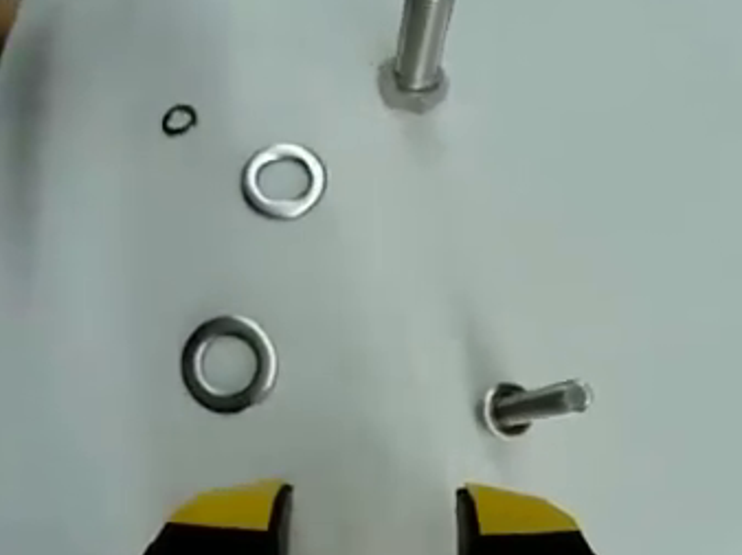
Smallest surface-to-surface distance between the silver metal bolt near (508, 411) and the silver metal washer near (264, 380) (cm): 7.5 centimeters
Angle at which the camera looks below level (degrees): 70 degrees
